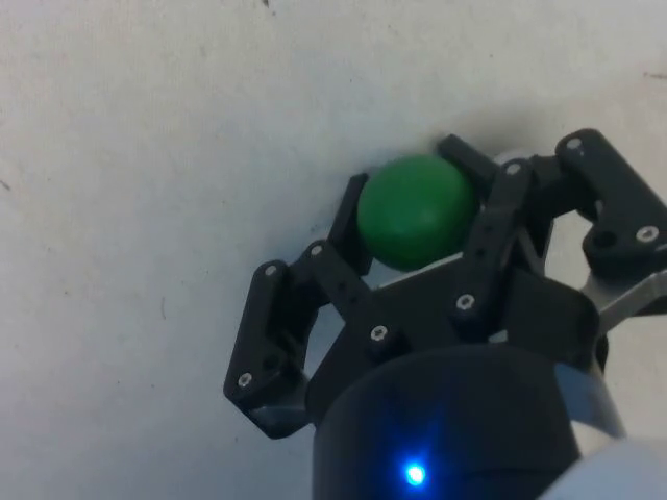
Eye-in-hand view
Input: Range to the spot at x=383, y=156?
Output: About 25.6 centimetres from the camera.
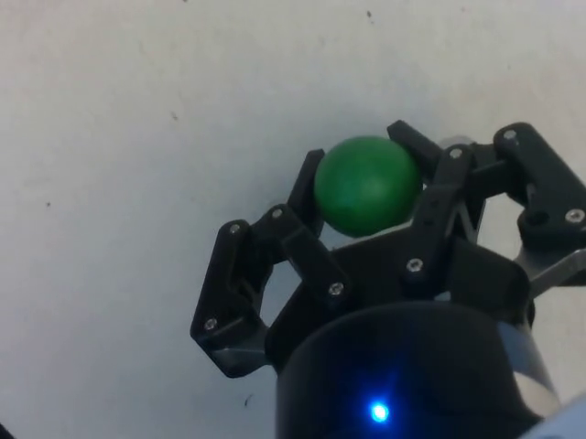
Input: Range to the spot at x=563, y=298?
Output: About 38.5 centimetres from the camera.
